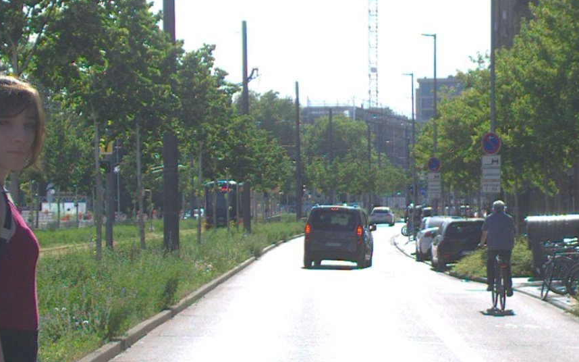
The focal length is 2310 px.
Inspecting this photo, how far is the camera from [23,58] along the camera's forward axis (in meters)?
27.2

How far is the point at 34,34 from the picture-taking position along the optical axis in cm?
2635

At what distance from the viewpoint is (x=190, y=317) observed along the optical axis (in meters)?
32.6

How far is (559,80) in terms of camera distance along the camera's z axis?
187ft

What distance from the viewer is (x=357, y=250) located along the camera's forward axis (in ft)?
219

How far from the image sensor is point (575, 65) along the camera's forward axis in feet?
183

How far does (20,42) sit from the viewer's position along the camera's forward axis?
86.1ft

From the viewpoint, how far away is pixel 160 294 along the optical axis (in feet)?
103

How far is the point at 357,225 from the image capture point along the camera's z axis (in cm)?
6717
